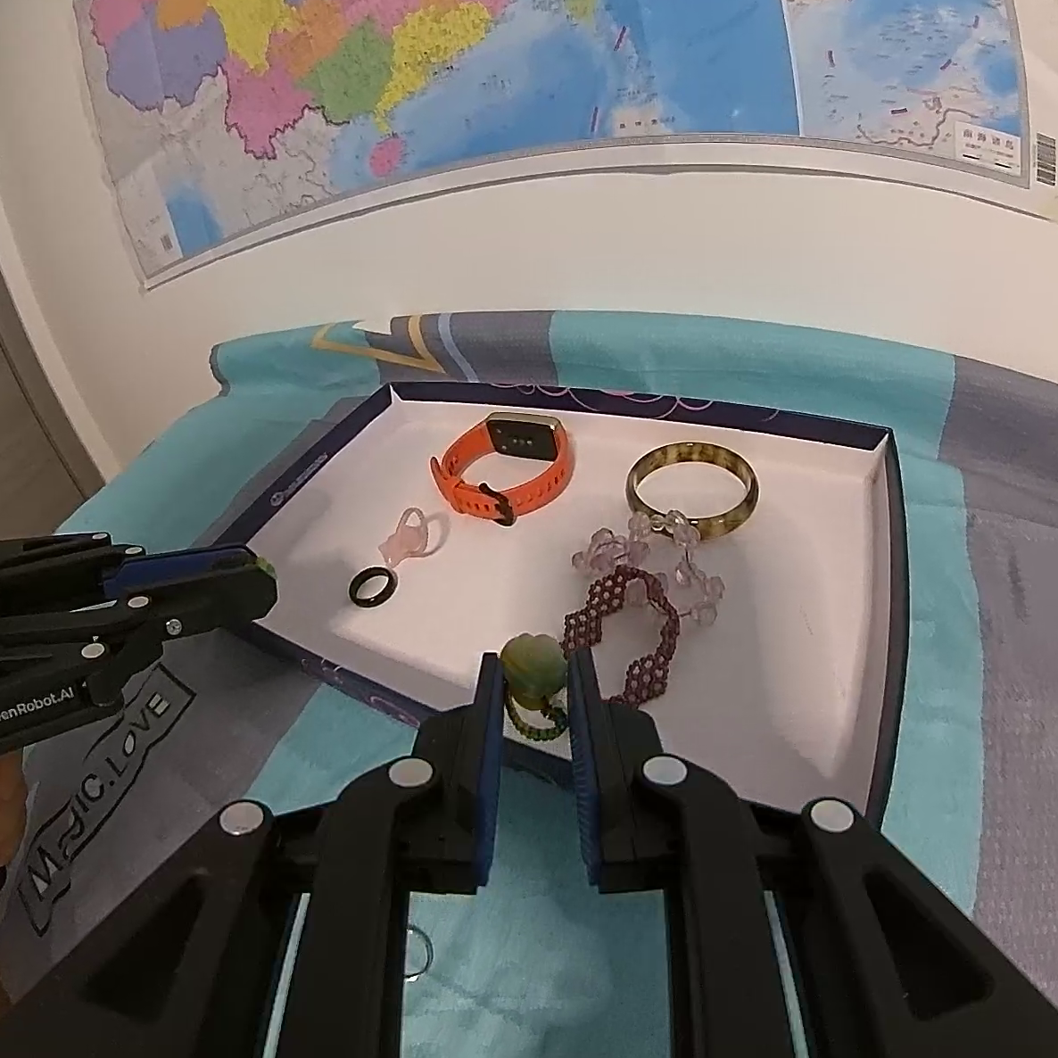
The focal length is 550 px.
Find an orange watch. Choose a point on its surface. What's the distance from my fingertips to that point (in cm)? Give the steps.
Where the fingertips would meet: at (536, 683), depth: about 12.9 cm
Orange watch: at (516, 434), depth: about 28.5 cm
Forward = object depth - fingertip depth = 28.5 - 12.9 = 15.6 cm
Right of the fingertips: about -0.9 cm
Down from the fingertips: about -8.8 cm
Distance = sqrt(forward^2 + right^2 + down^2) = sqrt(15.6^2 + (-0.9)^2 + (-8.8)^2) = 17.9 cm
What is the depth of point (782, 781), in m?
0.145
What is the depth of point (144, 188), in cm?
43.5
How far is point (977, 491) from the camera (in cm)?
20.4
